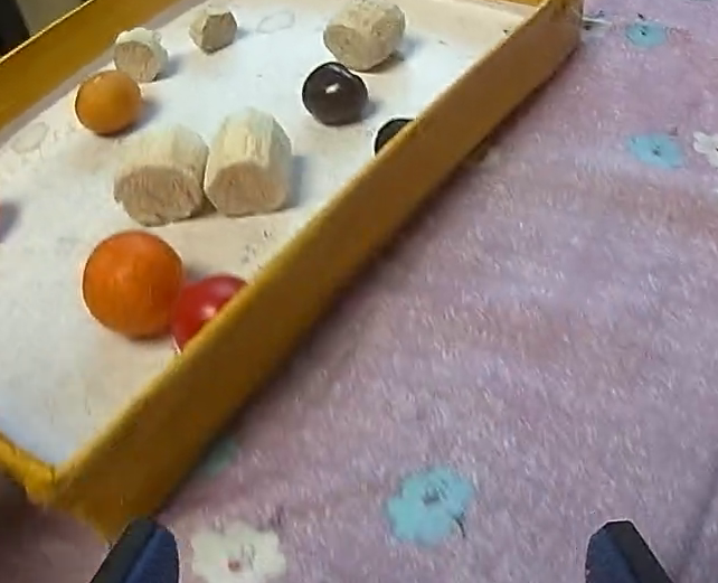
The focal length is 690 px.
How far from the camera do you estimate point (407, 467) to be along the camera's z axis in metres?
0.182

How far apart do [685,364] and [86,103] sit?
0.273 metres

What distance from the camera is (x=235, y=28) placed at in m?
0.349

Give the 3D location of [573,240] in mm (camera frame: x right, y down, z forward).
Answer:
(73, -18, 226)

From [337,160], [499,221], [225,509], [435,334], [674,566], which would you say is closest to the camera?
[674,566]

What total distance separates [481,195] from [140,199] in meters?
0.127

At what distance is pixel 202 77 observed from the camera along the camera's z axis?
0.333m

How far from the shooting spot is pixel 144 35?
325mm

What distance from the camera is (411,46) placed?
322 millimetres

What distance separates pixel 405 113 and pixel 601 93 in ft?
0.284

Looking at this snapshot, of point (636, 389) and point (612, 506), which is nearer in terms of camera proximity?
point (612, 506)

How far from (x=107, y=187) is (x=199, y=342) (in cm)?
14.6

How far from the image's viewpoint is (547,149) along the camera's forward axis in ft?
0.849

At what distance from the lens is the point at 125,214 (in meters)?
0.272

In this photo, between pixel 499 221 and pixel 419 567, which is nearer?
pixel 419 567

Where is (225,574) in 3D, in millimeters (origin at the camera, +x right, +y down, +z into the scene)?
(-36, 75, 170)

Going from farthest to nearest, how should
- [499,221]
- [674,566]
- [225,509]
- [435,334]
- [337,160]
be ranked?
[337,160] > [499,221] > [435,334] > [225,509] > [674,566]

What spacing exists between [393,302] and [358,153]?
0.079 m

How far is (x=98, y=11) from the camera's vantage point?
0.343 metres

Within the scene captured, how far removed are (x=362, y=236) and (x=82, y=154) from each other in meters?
0.169

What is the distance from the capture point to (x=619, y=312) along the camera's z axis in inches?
8.01

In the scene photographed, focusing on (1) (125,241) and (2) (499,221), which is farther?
(2) (499,221)

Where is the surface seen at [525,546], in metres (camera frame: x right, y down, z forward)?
(0.042, 0.064, 0.162)
